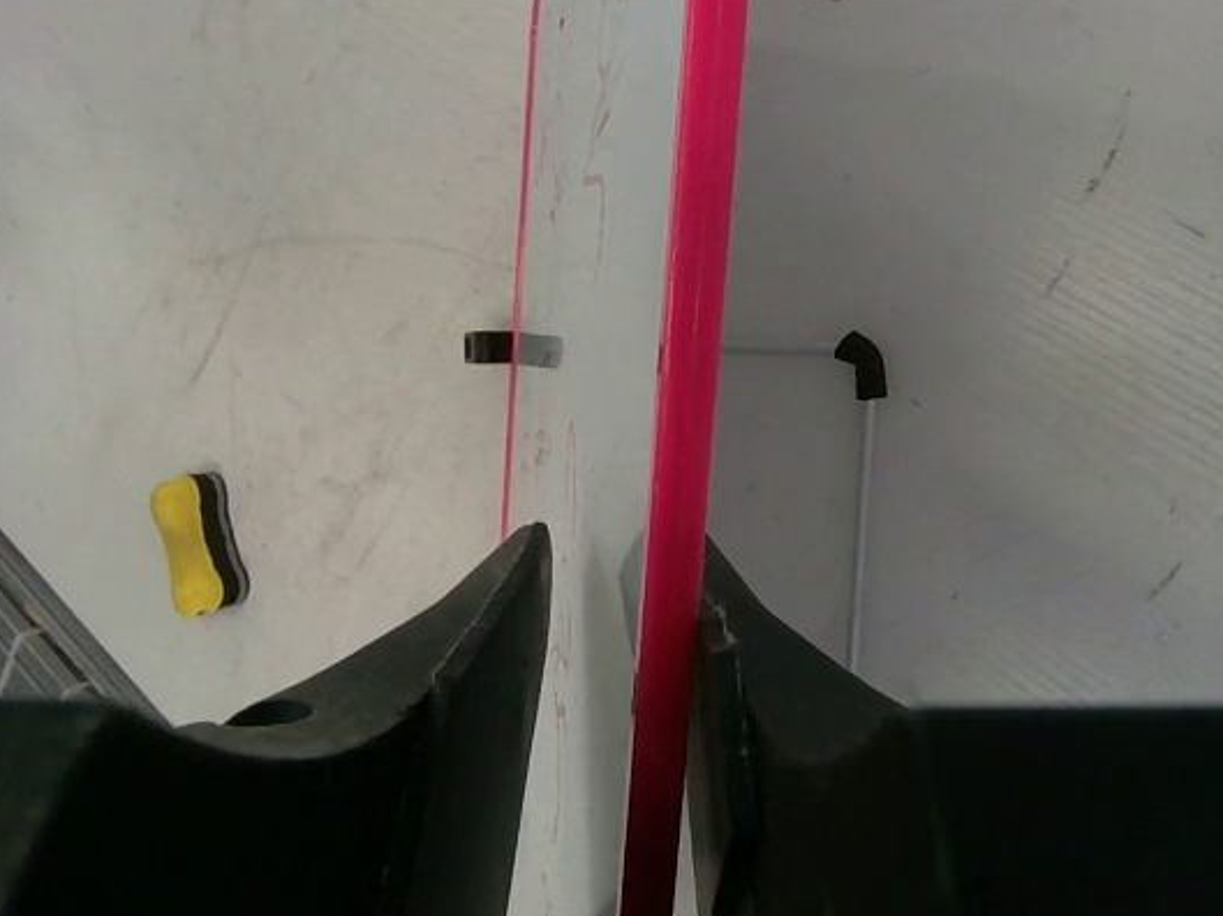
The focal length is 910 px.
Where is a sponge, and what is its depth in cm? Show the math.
Position in the image: (190, 507)
Edges: (182, 477), (216, 610)
Apparent size = √((216 − 182)² + (610 − 477)²) = 137 px
Actual size ≈ 7.0 cm
Depth = focal length × actual size ÷ apparent size = 910 × 7.0 ÷ 137 = 46.5 cm
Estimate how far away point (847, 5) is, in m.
0.319
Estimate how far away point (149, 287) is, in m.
0.491
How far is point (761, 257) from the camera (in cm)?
34.0
